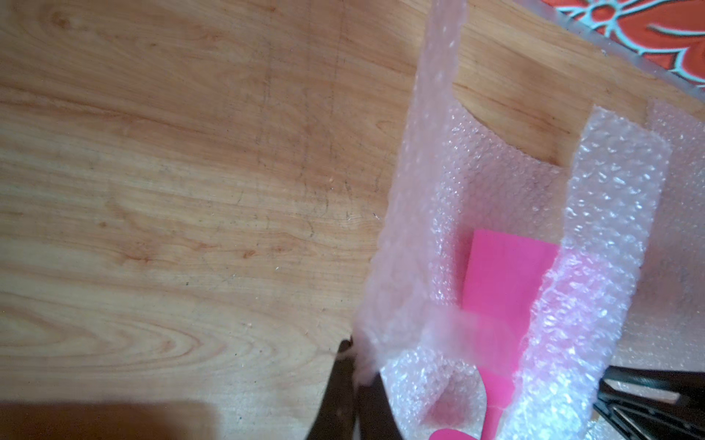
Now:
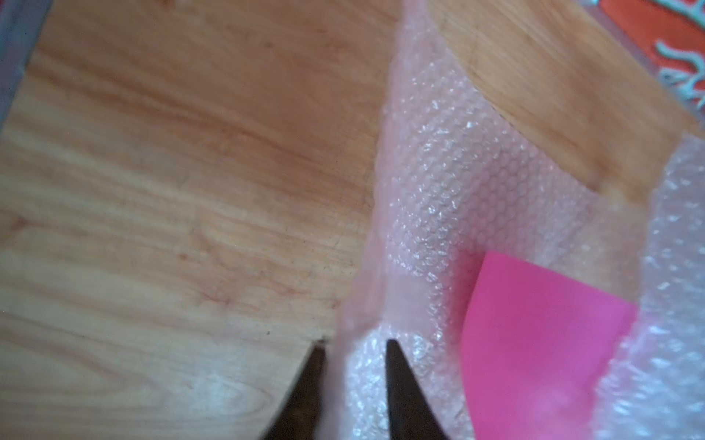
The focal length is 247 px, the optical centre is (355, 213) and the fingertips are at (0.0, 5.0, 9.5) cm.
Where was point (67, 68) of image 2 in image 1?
out of view
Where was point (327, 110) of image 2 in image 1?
[212, 89]
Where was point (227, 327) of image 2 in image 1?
[148, 281]
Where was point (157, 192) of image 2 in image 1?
[75, 174]
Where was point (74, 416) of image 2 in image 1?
[27, 365]
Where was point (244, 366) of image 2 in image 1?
[169, 314]
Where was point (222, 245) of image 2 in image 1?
[135, 212]
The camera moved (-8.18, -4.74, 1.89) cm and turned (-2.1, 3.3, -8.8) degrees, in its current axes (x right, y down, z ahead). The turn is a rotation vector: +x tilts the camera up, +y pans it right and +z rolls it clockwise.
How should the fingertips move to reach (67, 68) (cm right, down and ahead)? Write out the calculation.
Same point in image 1: out of view, so can't triangulate
Depth ≈ 11.8 cm
Right of the camera ≈ -13.8 cm
Down from the camera ≈ -6.5 cm
From the fingertips = (right, down, depth) - fingertips = (-13.8, -6.5, 11.8) - (0.0, 5.0, 9.5) = (-13.8, -11.5, 2.3) cm
Between the fingers? no
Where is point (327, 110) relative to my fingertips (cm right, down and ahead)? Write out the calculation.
Same point in image 1: (212, 89)
Lens distortion: small
With the camera's turn undone = (212, 89) rotated by (2.1, -3.3, 8.8) degrees = (212, 50)
Parallax in x = 212 - 327 = -115 px
Pixels from centre = 212 - 355 = -143 px
Depth = (focal length · move right - pixels from centre · move ahead) / parallax = (247 · (-8.18) - (-143) · 1.89) / (-115) = (-2020.46 - (-270.27)) / (-115) = -1750.19 / (-115) = 15.2 cm
Right of the camera ≈ -1.7 cm
Down from the camera ≈ -6.0 cm
From the fingertips = (right, down, depth) - fingertips = (-1.7, -6.0, 15.2) - (0.0, 5.0, 9.5) = (-1.7, -11.0, 5.7) cm
Between the fingers? no
